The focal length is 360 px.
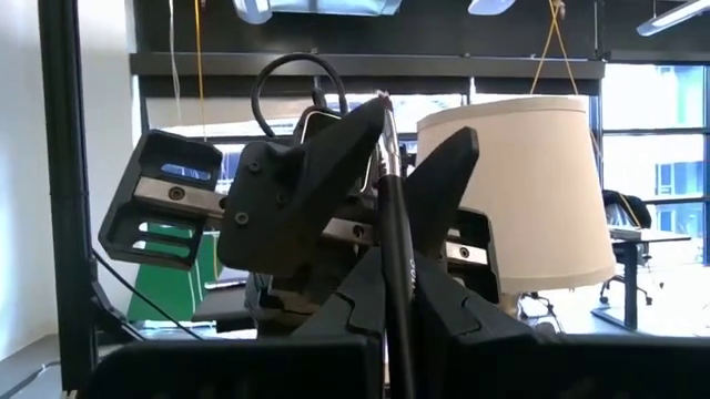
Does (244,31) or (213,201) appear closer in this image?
(213,201)

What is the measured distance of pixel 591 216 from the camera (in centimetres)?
38.6

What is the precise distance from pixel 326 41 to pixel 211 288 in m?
3.275

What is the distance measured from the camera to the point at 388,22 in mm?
3845

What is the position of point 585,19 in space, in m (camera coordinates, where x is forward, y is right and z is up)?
(4.004, 2.504, 2.036)

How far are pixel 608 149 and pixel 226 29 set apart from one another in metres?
4.461

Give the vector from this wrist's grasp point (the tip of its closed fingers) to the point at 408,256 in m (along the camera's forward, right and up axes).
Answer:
(-0.017, 0.001, 0.004)

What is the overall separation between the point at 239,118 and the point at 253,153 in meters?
3.971

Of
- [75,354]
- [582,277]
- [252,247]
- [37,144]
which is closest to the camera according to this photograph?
[252,247]

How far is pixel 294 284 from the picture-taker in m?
0.174

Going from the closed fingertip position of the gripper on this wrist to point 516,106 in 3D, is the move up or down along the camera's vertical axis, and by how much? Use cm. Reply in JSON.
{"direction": "up", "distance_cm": 12.0}

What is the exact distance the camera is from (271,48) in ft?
12.332

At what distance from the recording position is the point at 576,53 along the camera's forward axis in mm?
4019

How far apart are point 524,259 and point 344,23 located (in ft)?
12.986

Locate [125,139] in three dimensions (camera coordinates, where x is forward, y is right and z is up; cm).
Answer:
(341.3, -225.4, 58.9)

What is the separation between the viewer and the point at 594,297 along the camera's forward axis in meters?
3.695

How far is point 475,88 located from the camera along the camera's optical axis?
396.2 cm

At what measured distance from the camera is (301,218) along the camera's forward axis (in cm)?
13.7

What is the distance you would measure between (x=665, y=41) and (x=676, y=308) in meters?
2.973

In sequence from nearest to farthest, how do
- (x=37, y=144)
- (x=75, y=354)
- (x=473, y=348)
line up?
(x=473, y=348) → (x=75, y=354) → (x=37, y=144)

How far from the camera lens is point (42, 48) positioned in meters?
0.494

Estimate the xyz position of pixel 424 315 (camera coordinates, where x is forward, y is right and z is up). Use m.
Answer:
(0.075, 0.013, -0.024)

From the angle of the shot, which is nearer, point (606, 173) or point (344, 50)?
point (344, 50)

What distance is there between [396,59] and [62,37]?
3.687 metres

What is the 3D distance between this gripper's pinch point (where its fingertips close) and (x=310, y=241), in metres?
0.049

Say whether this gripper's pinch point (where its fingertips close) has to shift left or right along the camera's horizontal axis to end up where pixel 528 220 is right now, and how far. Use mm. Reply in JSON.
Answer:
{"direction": "right", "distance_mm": 166}

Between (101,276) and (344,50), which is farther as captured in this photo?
(344,50)
